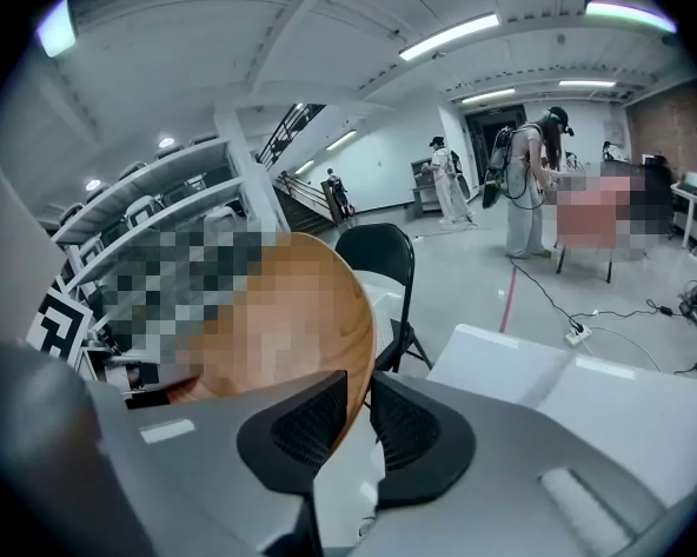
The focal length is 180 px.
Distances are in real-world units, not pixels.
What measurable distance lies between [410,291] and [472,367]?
0.286 meters

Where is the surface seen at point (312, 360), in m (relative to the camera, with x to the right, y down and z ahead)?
(-0.036, 0.082, 0.167)

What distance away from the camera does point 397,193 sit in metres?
4.370

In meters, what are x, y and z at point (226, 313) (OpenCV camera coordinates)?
(-0.149, 0.042, 0.193)

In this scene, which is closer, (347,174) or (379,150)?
(379,150)

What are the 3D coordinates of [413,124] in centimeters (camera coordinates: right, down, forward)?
(140.9, -348.4, 312.9)

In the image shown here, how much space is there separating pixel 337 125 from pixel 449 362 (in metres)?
5.493

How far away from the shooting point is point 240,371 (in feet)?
0.561

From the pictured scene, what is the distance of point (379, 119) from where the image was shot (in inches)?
140.67

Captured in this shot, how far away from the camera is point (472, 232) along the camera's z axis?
2.216m

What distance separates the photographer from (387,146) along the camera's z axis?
385.7 centimetres

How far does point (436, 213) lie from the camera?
3.707 m

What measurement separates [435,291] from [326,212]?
4.457 meters

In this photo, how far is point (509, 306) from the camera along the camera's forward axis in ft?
3.137

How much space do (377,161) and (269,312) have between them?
207.47 inches

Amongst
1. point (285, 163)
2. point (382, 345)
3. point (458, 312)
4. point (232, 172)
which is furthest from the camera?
point (285, 163)

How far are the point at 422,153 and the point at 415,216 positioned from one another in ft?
4.836

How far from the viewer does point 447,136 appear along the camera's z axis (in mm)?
2885

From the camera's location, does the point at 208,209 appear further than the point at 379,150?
No

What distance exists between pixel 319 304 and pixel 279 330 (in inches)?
2.38

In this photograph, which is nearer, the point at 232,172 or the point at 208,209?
the point at 232,172

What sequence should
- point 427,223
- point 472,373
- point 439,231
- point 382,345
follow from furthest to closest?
point 427,223
point 439,231
point 382,345
point 472,373

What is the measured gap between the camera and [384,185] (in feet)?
14.857
